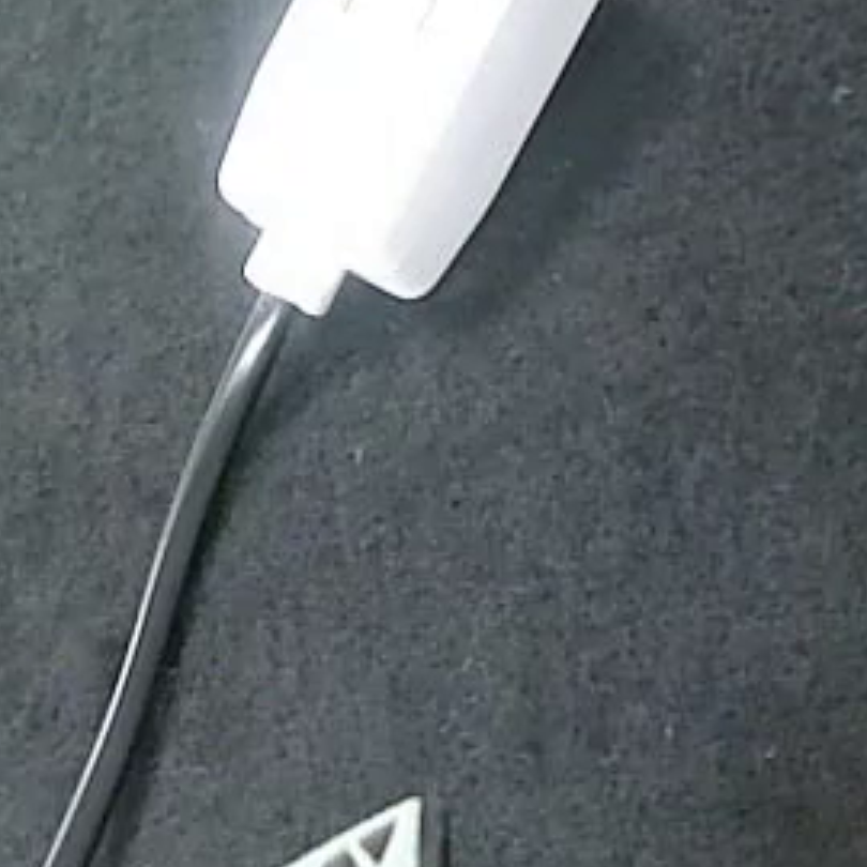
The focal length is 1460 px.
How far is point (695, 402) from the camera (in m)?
0.17
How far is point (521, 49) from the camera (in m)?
0.18
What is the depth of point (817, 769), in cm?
15.9
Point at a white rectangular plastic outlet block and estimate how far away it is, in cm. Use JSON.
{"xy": [444, 4], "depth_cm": 17.7}
